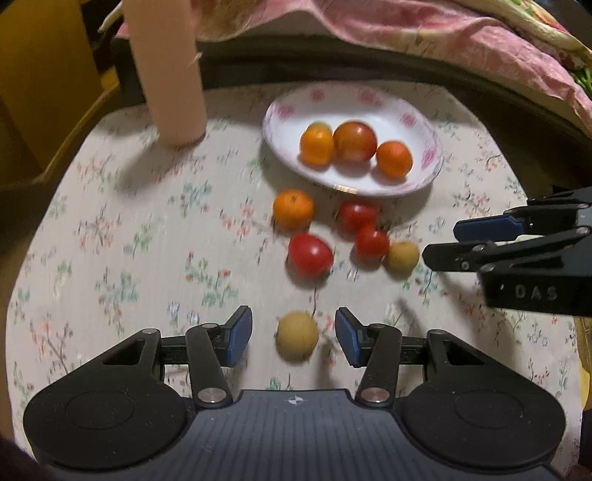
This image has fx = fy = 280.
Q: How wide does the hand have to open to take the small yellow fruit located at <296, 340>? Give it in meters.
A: 0.029 m
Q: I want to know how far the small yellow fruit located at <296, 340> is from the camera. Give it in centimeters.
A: 16.9 cm
